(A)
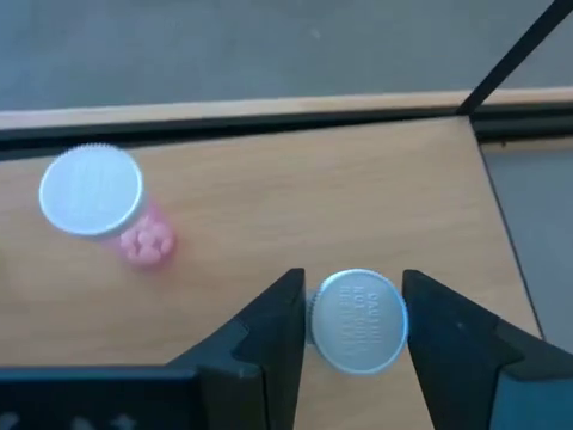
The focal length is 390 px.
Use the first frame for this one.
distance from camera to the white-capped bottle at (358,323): 0.095 metres
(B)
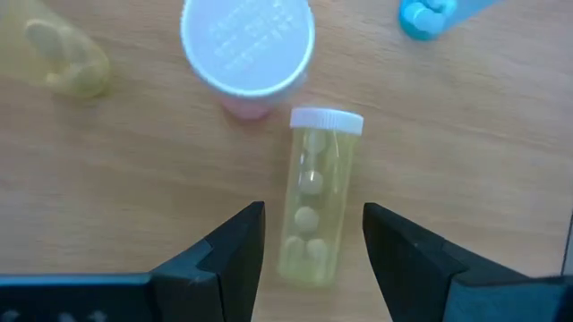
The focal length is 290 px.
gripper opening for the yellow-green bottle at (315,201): 0.025 metres
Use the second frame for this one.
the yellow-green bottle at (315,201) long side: 0.071 metres
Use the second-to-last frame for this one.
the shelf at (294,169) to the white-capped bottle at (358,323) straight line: 0.101 metres
